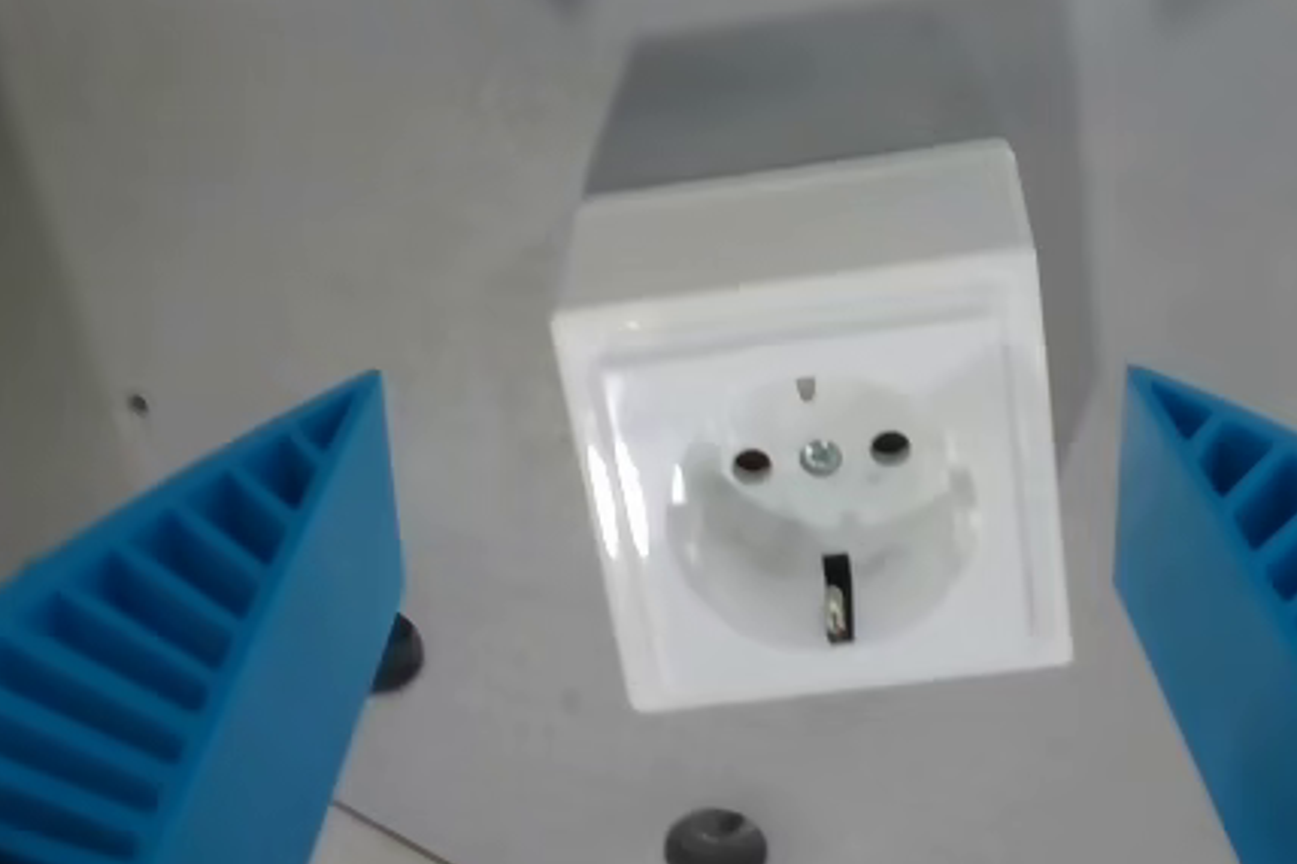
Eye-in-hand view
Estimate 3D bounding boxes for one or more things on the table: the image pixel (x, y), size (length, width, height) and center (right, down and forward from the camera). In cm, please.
- white power socket: [810, 407]; [6.0, 6.0, 5.1]; [2.4, -0.3, 25.7] cm

